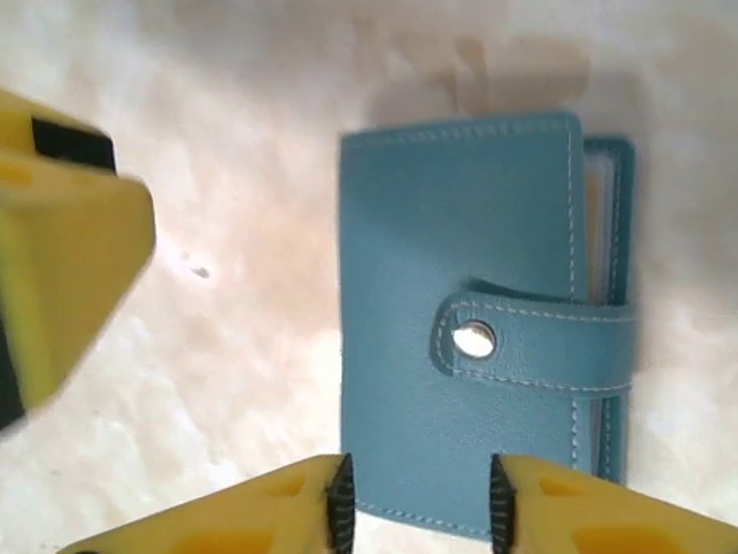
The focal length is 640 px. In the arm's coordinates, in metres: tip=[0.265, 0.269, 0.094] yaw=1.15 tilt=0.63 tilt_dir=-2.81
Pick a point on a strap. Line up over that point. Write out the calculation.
Strap: pixel (540, 345)
Spot straight below the gripper: (538, 396)
Offset right in the image ≈ 0.001 m
Offset up in the image ≈ 0.012 m
Image right, in the arm's axes = (cos(yaw), sin(yaw)) = (cos(1.15), sin(1.15)) = (0.408, 0.913)
Image up, in the arm's axes = (-sin(yaw), cos(yaw)) = (-0.913, 0.408)
Move = offset right × image right + offset up × image up = 0.001 × (0.408, 0.913) + 0.012 × (-0.913, 0.408) = (-0.011, 0.006) m
New position = tip + move = (0.265, 0.269) + (-0.011, 0.006) = (0.254, 0.275) m
Distance to move = √((-0.011)² + 0.006²) = 0.013 m
Already lined up (within 0.02 m)? 0.013 < 0.02, so yes
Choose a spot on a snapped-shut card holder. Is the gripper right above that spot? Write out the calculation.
Snapped-shut card holder: pixel (468, 321)
Spot straight below the gripper: (538, 396)
Offset right in the image ≈ -0.015 m
Offset up in the image ≈ 0.017 m
Image right, in the arm's axes = (cos(yaw), sin(yaw)) = (cos(1.15), sin(1.15)) = (0.408, 0.913)
Image up, in the arm's axes = (-sin(yaw), cos(yaw)) = (-0.913, 0.408)
Move = offset right × image right + offset up × image up = -0.015 × (0.408, 0.913) + 0.017 × (-0.913, 0.408) = (-0.022, -0.007) m
New position = tip + move = (0.265, 0.269) + (-0.022, -0.007) = (0.243, 0.262) m
Distance to move = √((-0.022)² + (-0.007)²) = 0.023 m
Lined up (within 0.02 m)? 0.023 ≥ 0.02, so no
